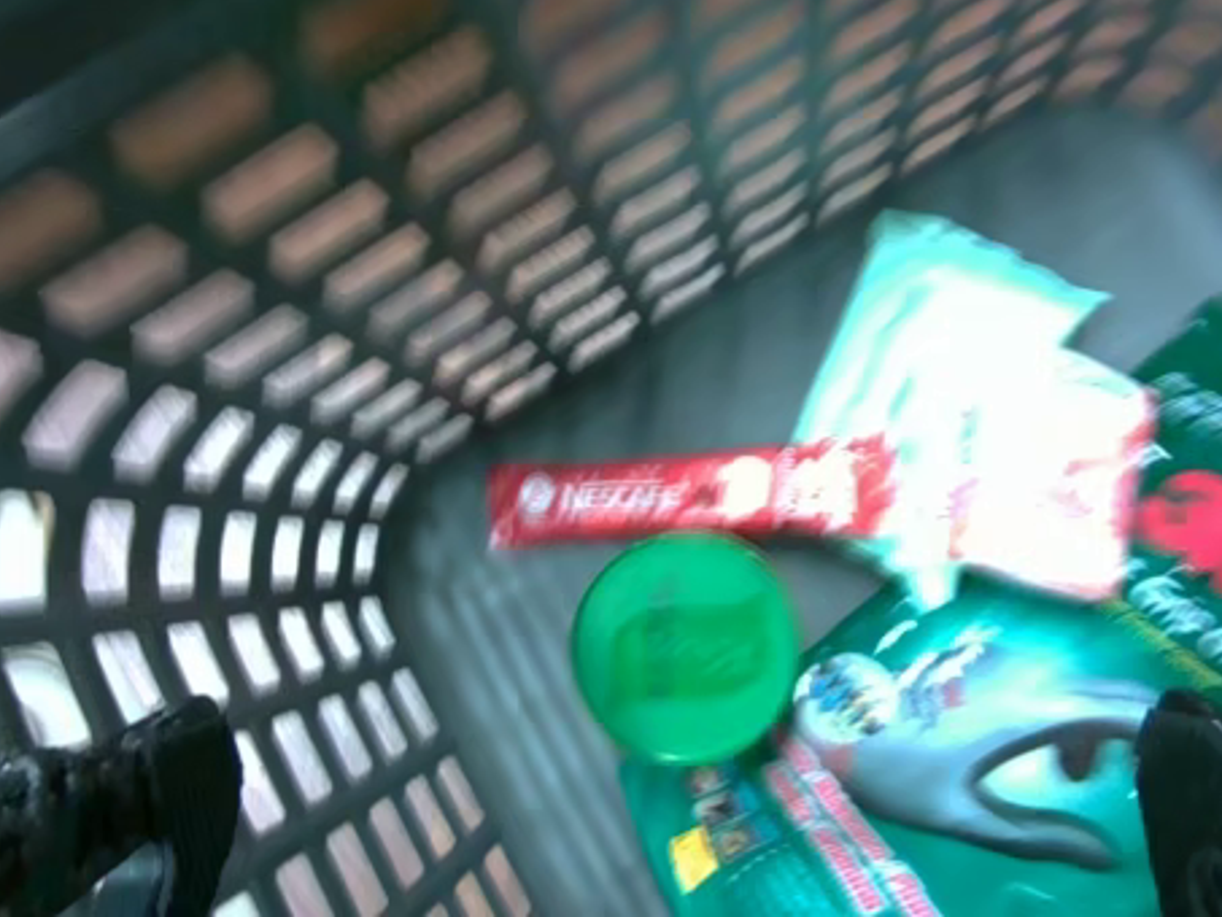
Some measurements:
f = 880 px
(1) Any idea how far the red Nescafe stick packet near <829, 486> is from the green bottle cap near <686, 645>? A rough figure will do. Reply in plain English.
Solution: roughly 84 mm
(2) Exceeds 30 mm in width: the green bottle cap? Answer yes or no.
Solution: yes
